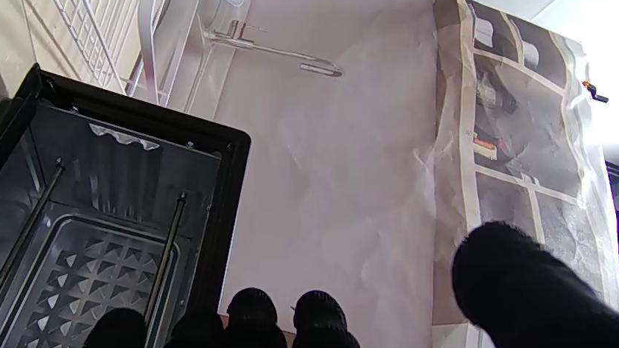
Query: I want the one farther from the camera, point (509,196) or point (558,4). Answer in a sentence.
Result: Comparing point (558,4) and point (509,196), the more distant object is point (558,4).
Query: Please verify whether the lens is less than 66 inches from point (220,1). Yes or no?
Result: yes
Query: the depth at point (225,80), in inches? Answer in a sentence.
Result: Point (225,80) is at a depth of 29.3 inches.
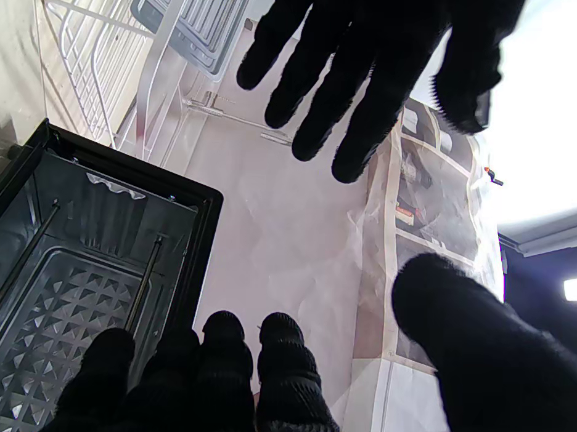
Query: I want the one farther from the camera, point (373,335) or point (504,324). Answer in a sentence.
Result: Comparing point (504,324) and point (373,335), the more distant object is point (373,335).
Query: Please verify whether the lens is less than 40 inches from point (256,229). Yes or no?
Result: yes
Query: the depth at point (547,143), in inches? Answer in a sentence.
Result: Point (547,143) is at a depth of 62.0 inches.
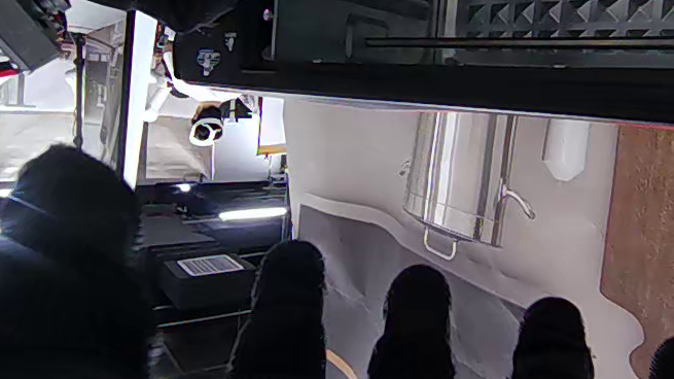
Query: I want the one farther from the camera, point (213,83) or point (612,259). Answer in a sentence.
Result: Comparing point (612,259) and point (213,83), the more distant object is point (612,259).
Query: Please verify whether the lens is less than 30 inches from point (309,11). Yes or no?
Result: yes
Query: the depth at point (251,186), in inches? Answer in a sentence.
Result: Point (251,186) is at a depth of 190.1 inches.
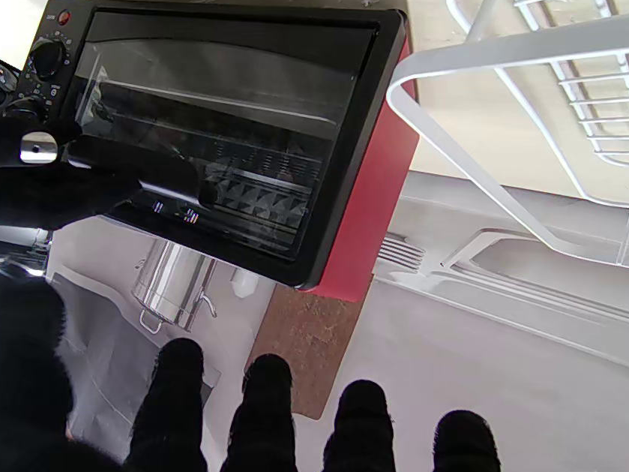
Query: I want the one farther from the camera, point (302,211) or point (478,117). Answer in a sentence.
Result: Comparing point (478,117) and point (302,211), the more distant object is point (478,117).
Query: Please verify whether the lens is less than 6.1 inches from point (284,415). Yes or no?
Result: yes
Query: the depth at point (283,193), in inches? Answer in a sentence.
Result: Point (283,193) is at a depth of 10.1 inches.
